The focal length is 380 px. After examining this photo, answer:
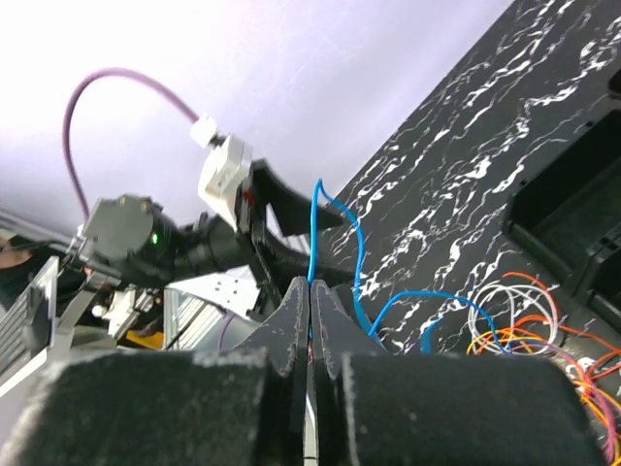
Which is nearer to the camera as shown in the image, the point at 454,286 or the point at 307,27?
the point at 454,286

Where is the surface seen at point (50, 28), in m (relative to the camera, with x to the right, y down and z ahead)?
(-0.407, -0.322, 0.581)

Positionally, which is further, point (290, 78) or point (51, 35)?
point (290, 78)

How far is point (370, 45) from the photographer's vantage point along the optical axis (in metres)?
0.72

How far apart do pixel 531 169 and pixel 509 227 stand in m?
0.12

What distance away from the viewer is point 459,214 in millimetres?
578

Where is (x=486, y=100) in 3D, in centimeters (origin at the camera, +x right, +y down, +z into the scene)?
(29.0, -23.0, 63.4)

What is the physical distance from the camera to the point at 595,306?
1.212ft

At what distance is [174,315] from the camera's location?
3.835 feet

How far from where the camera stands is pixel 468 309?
50.4 centimetres

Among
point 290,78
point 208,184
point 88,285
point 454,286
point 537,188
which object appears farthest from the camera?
point 88,285

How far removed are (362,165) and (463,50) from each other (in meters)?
0.29

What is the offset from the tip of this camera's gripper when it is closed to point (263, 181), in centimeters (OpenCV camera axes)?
(-5.2, -7.9, 25.7)

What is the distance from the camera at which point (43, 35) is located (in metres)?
0.58

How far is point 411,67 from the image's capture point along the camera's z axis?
2.530ft

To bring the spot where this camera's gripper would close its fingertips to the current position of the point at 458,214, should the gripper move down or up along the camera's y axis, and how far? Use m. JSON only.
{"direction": "up", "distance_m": 0.055}

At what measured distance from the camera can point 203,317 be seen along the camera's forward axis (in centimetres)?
103.1

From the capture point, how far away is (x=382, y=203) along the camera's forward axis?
0.71m

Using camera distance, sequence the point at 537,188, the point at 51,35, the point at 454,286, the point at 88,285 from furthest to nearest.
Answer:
the point at 88,285
the point at 51,35
the point at 454,286
the point at 537,188

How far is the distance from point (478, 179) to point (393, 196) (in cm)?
16.0

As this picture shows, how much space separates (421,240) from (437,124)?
0.23 m

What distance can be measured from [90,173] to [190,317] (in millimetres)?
510

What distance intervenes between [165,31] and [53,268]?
0.49 metres

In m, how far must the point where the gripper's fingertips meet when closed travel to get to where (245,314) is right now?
0.46

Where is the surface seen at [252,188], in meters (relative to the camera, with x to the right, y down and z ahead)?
(-0.061, -0.048, 0.379)

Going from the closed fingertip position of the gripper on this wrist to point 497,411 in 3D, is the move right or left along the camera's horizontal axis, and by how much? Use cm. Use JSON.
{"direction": "right", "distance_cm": 1.7}

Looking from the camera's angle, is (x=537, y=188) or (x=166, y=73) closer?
(x=537, y=188)
